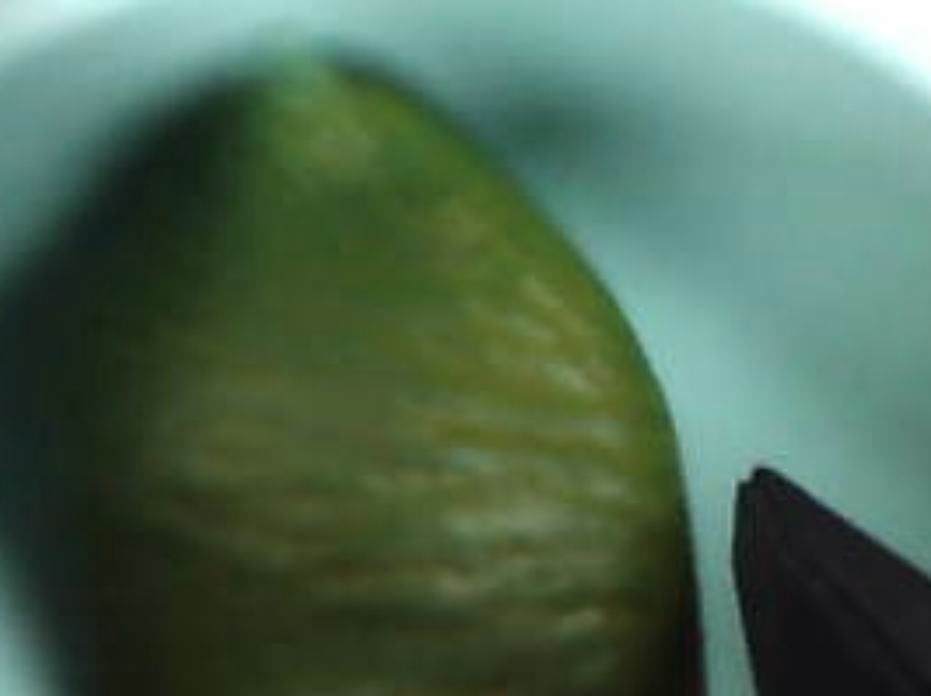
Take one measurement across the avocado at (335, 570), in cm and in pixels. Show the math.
Actual size ≈ 4.8 cm
Edge pixels: (50, 666), (677, 456)
Size in the image = √((677 - 50)² + (666 - 456)²) = 661 px
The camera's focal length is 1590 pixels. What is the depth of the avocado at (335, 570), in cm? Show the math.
Depth = focal length · actual size / size in the image = 1590 · 4.8 / 661 = 11.5 cm
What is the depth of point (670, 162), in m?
0.135
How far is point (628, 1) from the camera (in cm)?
11.3
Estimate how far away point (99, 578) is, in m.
0.113
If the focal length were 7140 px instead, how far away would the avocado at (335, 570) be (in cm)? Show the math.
Depth = focal length · actual size / size in the image = 7140 · 4.8 / 661 = 51.8 cm
